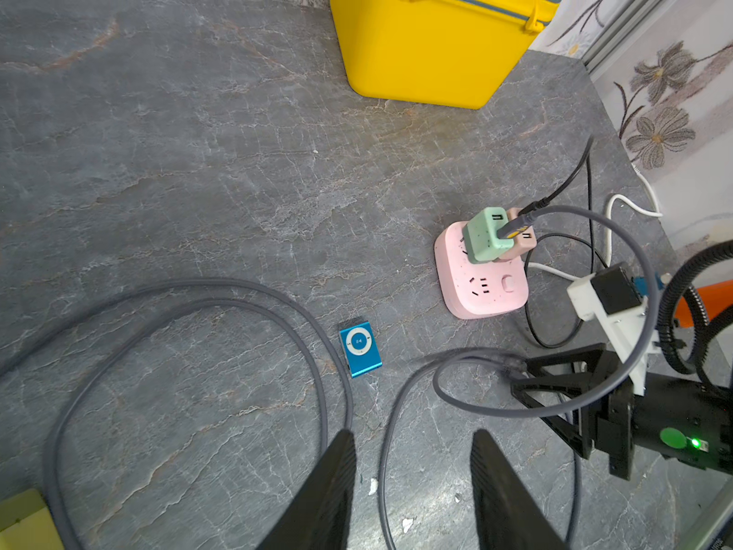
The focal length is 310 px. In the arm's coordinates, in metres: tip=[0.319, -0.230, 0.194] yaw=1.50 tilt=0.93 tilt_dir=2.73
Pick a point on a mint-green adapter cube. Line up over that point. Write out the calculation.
Mint-green adapter cube: at (485, 235)
Spot straight below the gripper: (317, 421)
Offset right in the picture ~ 0.130 m
Offset up in the picture ~ 0.152 m
Picture right, in the arm's axes = (cos(yaw), sin(yaw)) = (cos(1.50), sin(1.50)) = (0.071, 0.997)
Picture up, in the arm's axes = (-sin(yaw), cos(yaw)) = (-0.997, 0.071)
Move = offset right * picture right + offset up * picture up = 0.130 * (0.071, 0.997) + 0.152 * (-0.997, 0.071) = (-0.142, 0.140) m
Target = tip + move = (0.319, -0.230) + (-0.142, 0.140) = (0.177, -0.090) m
Length of the move = sqrt((-0.142)**2 + 0.140**2) = 0.199 m
Lined up before moving (within 0.02 m)? 0.199 >= 0.02, so no
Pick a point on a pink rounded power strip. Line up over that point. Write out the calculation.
Pink rounded power strip: at (481, 281)
Spot straight below the gripper: (317, 421)
Offset right in the picture ~ 0.150 m
Offset up in the picture ~ 0.124 m
Picture right, in the arm's axes = (cos(yaw), sin(yaw)) = (cos(1.50), sin(1.50)) = (0.071, 0.997)
Picture up, in the arm's axes = (-sin(yaw), cos(yaw)) = (-0.997, 0.071)
Move = offset right * picture right + offset up * picture up = 0.150 * (0.071, 0.997) + 0.124 * (-0.997, 0.071) = (-0.113, 0.158) m
Target = tip + move = (0.319, -0.230) + (-0.113, 0.158) = (0.206, -0.072) m
Length of the move = sqrt((-0.113)**2 + 0.158**2) = 0.194 m
Lined up before moving (within 0.02 m)? 0.194 >= 0.02, so no
